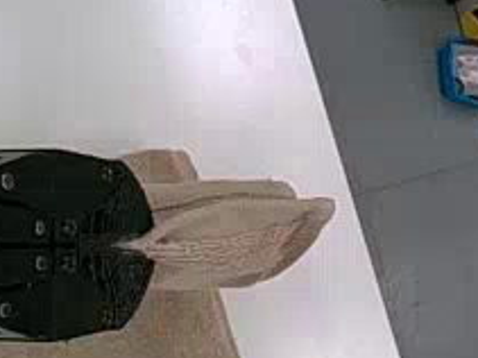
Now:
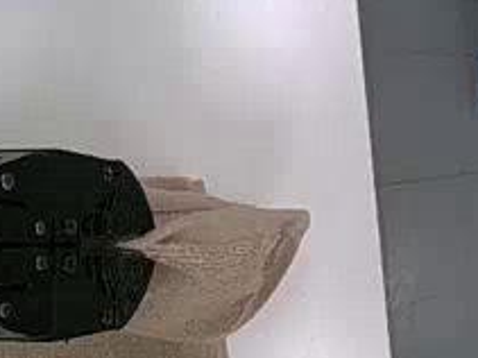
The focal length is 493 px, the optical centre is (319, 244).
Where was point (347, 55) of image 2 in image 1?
[287, 23]
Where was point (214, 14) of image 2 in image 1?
out of view
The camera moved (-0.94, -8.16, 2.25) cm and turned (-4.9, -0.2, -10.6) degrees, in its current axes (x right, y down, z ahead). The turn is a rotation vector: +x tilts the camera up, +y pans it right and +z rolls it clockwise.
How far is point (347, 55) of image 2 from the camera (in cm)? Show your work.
Match in image 1: (287, 23)
Lens distortion: small
With the camera's turn undone = (287, 23) rotated by (4.9, 0.2, 10.6) degrees = (334, -32)
Disparity in y = -32 - 55 = -87 px
Pixels from centre = -32 - 244 = -276 px
Depth = (focal length · move down - pixels from centre · move ahead) / disparity = (493 · (-8.16) - (-276) · 2.25) / (-87) = (-4022.88 - (-621)) / (-87) = -3401.88 / (-87) = 39.1 cm
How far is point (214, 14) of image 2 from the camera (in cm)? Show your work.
Match in image 1: out of view, so can't triangulate
Depth by eye ≈ 32.3 cm
